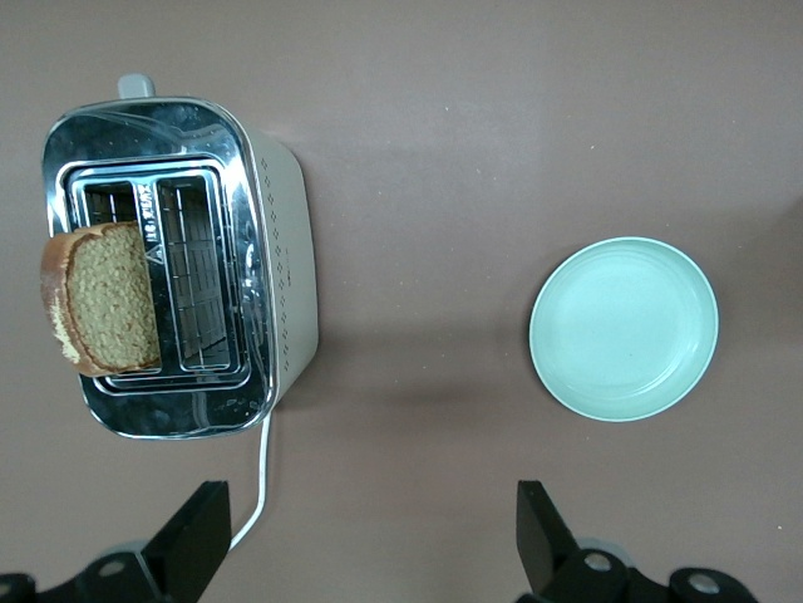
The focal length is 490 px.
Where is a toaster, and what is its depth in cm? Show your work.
Location: (213, 194)
Opposite edges: (161, 97), (209, 435)
Apparent size = √((209 - 161)² + (435 - 97)²) = 341 px
Actual size ≈ 24.4 cm
Depth = focal length · actual size / apparent size = 490 · 24.4 / 341 = 35.1 cm
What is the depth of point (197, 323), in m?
0.378
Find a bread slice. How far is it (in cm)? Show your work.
Location: (95, 285)
Opposite edges: (85, 228), (109, 373)
Apparent size = √((109 - 85)² + (373 - 228)²) = 147 px
Actual size ≈ 9.9 cm
Depth = focal length · actual size / apparent size = 490 · 9.9 / 147 = 33.0 cm
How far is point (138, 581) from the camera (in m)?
0.099
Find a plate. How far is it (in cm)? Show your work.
Location: (625, 317)
Opposite edges: (530, 329), (717, 329)
Apparent size = 717 - 530 = 187 px
Actual size ≈ 19.8 cm
Depth = focal length · actual size / apparent size = 490 · 19.8 / 187 = 51.9 cm
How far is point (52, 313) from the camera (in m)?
0.303
